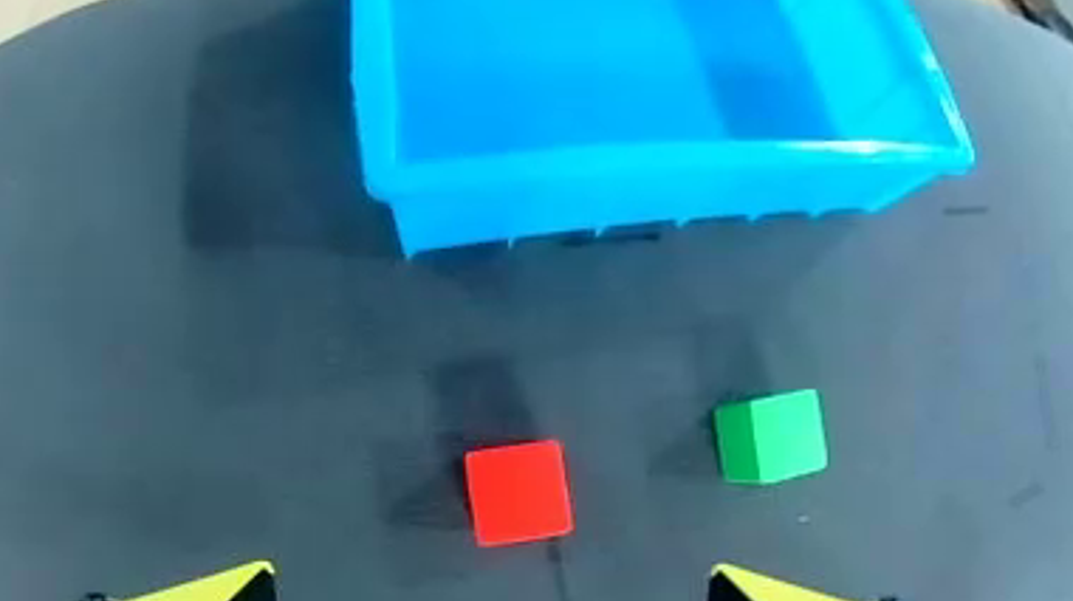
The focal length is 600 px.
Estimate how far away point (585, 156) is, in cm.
15.0
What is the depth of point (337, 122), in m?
0.22
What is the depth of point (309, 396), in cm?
20.4
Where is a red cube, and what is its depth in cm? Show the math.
Location: (520, 495)
Edges: (467, 501), (568, 486)
Span in pixels = sqrt((568 - 467)**2 + (501 - 486)**2) = 102 px
Physical span ~ 3.1 cm
Depth = focal length * physical span / span in pixels = 600 * 3.1 / 102 = 18.2 cm
